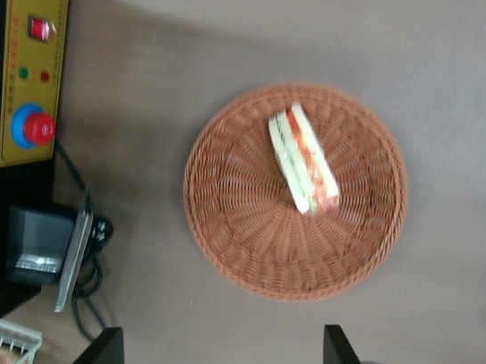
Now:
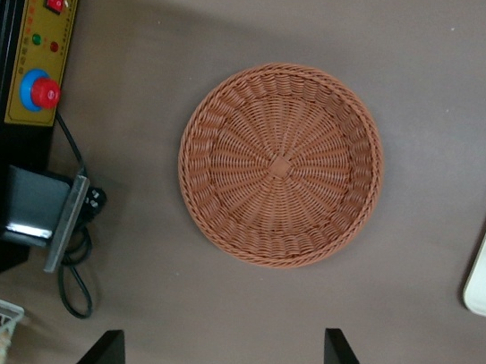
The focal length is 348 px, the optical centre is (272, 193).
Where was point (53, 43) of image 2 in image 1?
[43, 73]
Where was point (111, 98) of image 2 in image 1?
[110, 125]
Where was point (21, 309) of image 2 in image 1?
[40, 337]
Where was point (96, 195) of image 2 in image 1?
[102, 227]
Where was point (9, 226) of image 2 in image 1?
[17, 264]
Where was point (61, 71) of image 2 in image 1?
[56, 99]
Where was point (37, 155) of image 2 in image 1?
[40, 187]
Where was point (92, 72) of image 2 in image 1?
[89, 98]
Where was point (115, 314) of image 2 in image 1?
[130, 341]
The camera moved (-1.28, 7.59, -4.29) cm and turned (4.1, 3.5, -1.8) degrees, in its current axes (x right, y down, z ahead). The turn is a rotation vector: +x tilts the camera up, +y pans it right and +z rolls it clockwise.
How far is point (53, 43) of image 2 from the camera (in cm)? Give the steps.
In image 1: (43, 73)
Lens distortion: small
Without the rotation = (43, 73) rotated by (-4.1, -3.5, 1.8) degrees = (21, 88)
Parallax in y = 88 - 43 = 45 px
Pixels from centre = 88 - 193 = -105 px
Depth = (focal length * move down - pixels from centre * move ahead) / parallax = (348 * 7.59 - (-105) * (-4.29)) / 45 = (2641.32 - 450.45) / 45 = 2190.87 / 45 = 48.7 cm
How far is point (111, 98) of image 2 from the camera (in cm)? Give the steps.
In image 1: (110, 125)
Lens distortion: small
Without the rotation = (110, 125) rotated by (-4.1, -3.5, 1.8) degrees = (87, 143)
Parallax in y = 143 - 98 = 45 px
Pixels from centre = 143 - 193 = -50 px
Depth = (focal length * move down - pixels from centre * move ahead) / parallax = (348 * 7.59 - (-50) * (-4.29)) / 45 = (2641.32 - 214.5) / 45 = 2426.82 / 45 = 53.9 cm
